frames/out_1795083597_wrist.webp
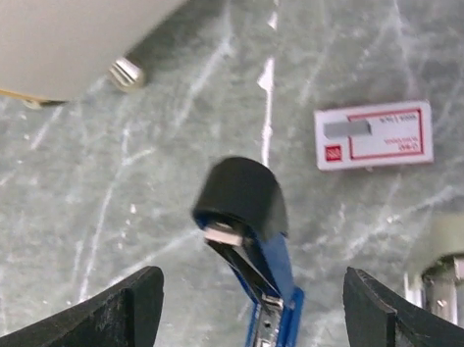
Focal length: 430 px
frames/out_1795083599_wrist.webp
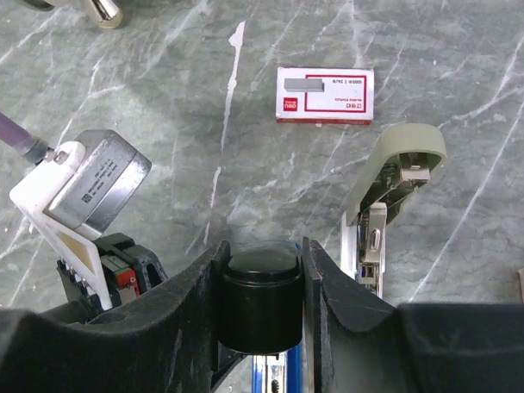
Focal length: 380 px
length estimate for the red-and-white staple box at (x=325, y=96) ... 68 mm
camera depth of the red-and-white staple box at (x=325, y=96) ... 263 mm
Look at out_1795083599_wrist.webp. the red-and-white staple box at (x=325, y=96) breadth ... 39 mm
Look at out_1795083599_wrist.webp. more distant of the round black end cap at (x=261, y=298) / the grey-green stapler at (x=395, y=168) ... the grey-green stapler
